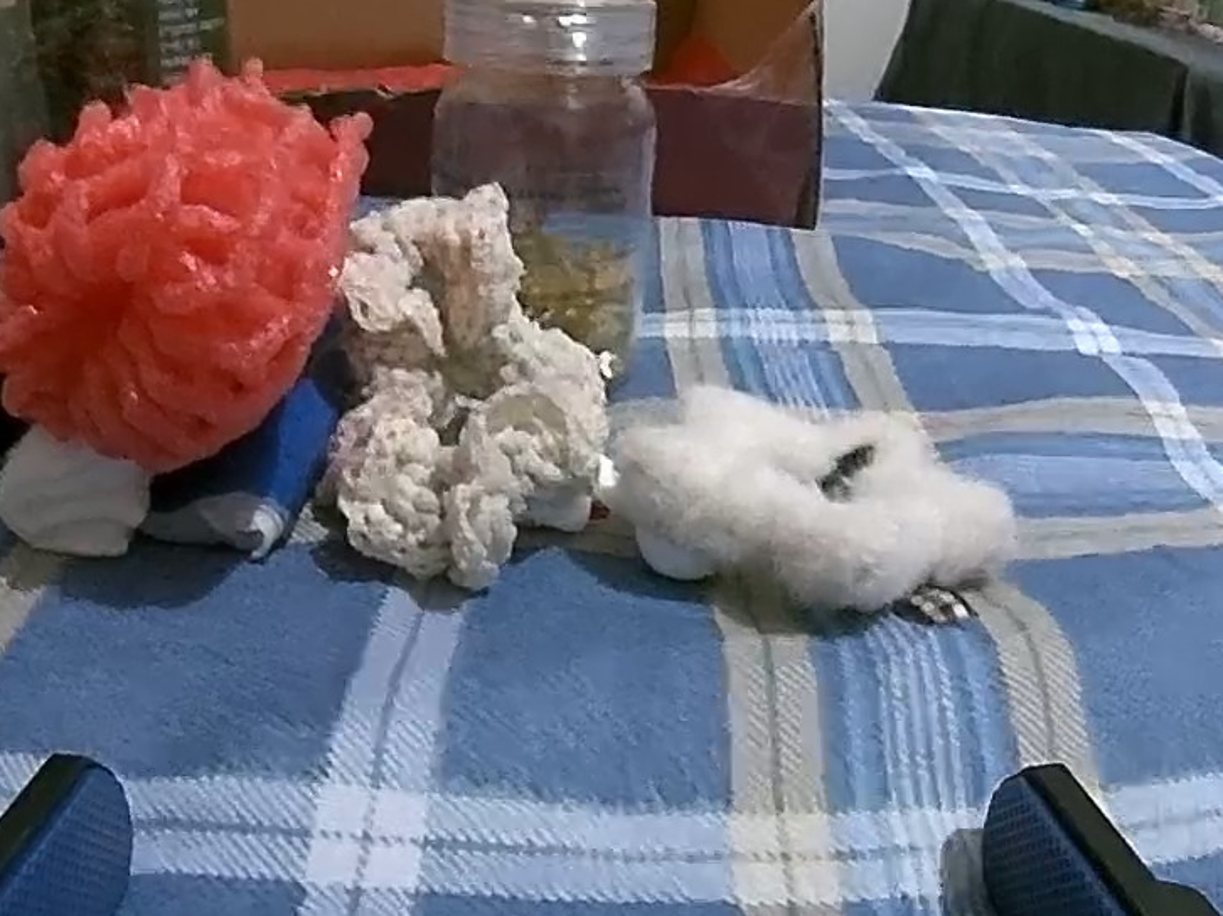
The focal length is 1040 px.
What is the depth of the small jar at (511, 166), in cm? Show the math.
Real size ≈ 4.2 cm
Edge pixels: (430, 160), (652, 178)
Apparent size = √((652 - 430)² + (178 - 160)²) = 223 px
Depth = focal length × real size / apparent size = 1040 × 4.2 / 223 = 19.6 cm
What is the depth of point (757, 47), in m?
0.337
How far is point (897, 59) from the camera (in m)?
1.281
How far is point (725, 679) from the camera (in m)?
0.133
